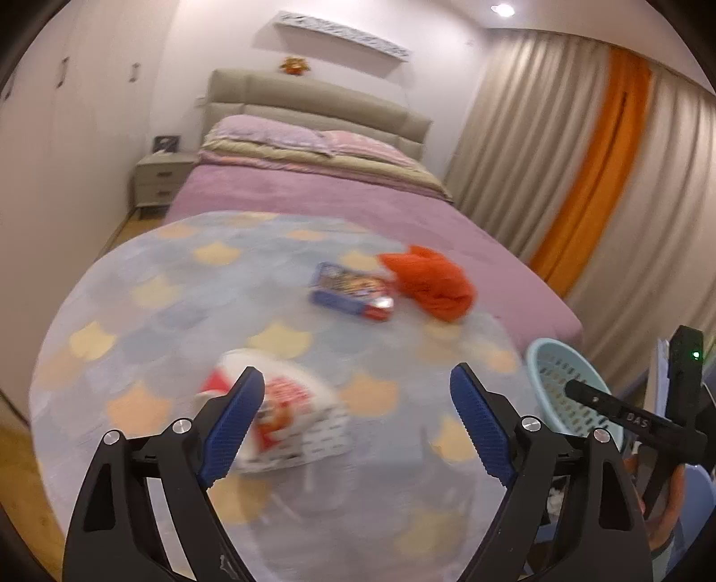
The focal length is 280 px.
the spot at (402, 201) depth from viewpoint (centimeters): 151.4
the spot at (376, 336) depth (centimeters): 29.1
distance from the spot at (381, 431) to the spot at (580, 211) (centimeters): 208.4
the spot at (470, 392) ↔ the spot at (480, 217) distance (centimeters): 254.4
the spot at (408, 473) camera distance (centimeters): 18.1
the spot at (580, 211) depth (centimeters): 141.2
